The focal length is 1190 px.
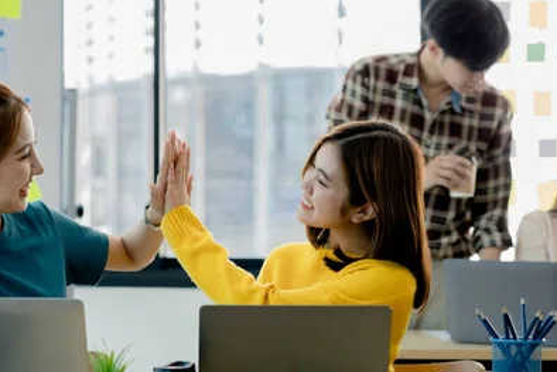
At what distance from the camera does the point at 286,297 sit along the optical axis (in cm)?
208

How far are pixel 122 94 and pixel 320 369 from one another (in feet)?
10.3

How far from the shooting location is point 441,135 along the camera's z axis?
3.71 metres

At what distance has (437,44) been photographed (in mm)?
3592

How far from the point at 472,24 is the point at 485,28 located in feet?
0.13

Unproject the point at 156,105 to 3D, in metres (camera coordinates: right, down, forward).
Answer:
(-0.48, -0.32, 4.66)

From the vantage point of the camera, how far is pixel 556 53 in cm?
446

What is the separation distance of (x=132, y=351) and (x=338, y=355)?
9.88ft

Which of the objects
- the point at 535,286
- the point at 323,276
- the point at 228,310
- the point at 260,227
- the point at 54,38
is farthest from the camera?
the point at 260,227

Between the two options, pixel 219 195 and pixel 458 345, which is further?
pixel 219 195

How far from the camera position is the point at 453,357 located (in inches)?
113

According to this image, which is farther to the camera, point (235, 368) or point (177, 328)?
point (177, 328)

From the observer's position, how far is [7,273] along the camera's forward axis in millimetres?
2227

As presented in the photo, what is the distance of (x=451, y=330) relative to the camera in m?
3.02

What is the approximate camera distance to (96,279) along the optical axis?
2469 millimetres

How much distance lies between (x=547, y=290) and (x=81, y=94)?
242 centimetres

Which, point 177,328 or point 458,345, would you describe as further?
point 177,328

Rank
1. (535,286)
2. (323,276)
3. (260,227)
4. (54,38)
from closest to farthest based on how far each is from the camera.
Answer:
(323,276), (535,286), (54,38), (260,227)

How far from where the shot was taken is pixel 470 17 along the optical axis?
351cm

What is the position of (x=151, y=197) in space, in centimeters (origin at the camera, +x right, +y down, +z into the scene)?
(-24, 2, 230)

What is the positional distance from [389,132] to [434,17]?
58.9 inches

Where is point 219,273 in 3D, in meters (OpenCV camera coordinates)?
(-0.10, 0.15, 2.07)

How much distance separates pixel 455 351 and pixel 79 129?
7.68ft
